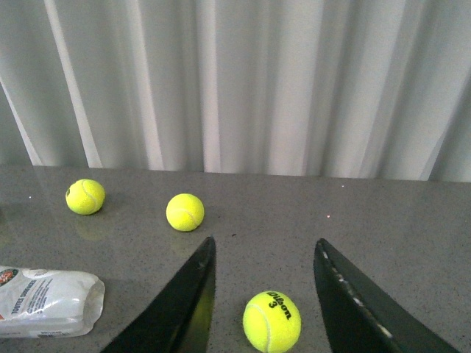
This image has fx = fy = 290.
**Along the direction of approach, how far does the ball located at (272, 318) lie ahead of the tips? [inches]**
4.9 inches

**The ball located at (272, 318) is the target. How far do I shift sideways and vertically to align? [inches]**
1.3 inches right; 8.7 inches down

